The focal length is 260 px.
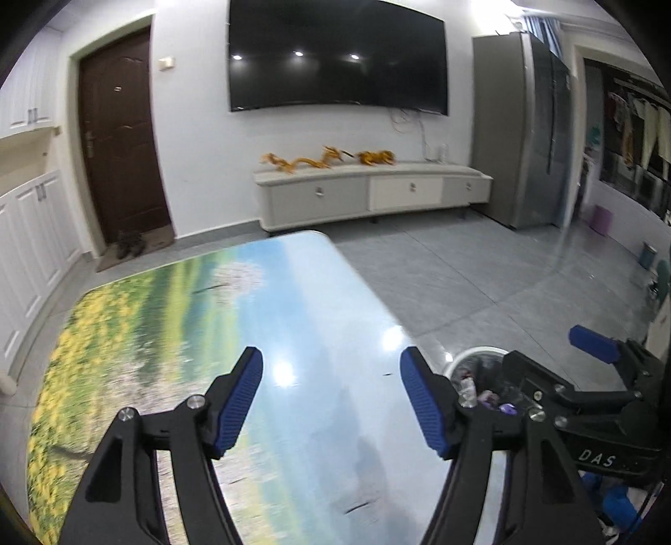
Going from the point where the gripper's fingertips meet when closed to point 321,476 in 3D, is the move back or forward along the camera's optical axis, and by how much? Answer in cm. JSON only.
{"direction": "forward", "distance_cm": 3.6}

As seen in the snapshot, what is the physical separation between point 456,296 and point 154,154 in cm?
236.4

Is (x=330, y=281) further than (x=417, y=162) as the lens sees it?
No

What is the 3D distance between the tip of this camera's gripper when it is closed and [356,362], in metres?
0.15

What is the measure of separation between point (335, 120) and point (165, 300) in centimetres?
153.5

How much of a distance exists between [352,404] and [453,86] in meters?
2.31

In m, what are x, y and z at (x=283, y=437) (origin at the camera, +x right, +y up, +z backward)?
(-0.043, -0.137, -0.196)

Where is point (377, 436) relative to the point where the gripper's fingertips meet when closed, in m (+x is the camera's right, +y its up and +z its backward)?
(0.040, -0.100, -0.065)

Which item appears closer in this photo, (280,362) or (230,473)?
(230,473)

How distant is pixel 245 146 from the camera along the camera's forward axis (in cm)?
134.0

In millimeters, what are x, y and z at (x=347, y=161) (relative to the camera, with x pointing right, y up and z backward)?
(100, 780, -1529)

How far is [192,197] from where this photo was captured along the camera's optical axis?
1398 mm

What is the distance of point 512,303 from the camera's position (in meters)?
1.01

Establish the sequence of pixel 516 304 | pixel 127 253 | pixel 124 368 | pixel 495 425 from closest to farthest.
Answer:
pixel 495 425
pixel 124 368
pixel 516 304
pixel 127 253

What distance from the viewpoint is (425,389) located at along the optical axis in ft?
0.27

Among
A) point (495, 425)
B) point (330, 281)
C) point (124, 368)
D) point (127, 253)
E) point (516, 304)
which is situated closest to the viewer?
point (495, 425)

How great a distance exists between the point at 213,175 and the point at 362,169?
915 millimetres

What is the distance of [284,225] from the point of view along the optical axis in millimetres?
1414

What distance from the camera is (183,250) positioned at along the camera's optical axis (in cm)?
153.2

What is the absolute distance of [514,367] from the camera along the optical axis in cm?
11.6

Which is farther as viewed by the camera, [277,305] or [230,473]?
[277,305]

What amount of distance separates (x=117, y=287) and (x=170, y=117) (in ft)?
4.25

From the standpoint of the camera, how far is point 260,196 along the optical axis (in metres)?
1.31

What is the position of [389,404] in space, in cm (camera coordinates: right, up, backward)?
(5.4, -11.6, -22.2)

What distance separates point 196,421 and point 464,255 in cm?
156.5

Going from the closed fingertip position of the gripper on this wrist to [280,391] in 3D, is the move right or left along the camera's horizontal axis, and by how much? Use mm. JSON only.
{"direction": "left", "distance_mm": 51}

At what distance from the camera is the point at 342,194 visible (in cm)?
143.3
